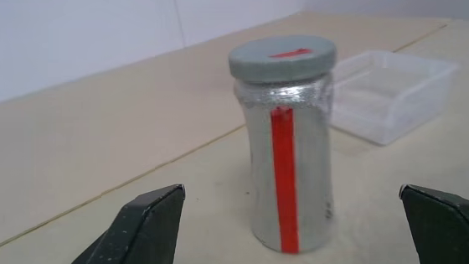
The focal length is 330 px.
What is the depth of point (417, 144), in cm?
26.9
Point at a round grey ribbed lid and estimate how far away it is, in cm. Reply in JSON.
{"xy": [294, 58], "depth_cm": 14.1}
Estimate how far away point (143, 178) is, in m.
0.274
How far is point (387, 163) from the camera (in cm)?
25.2
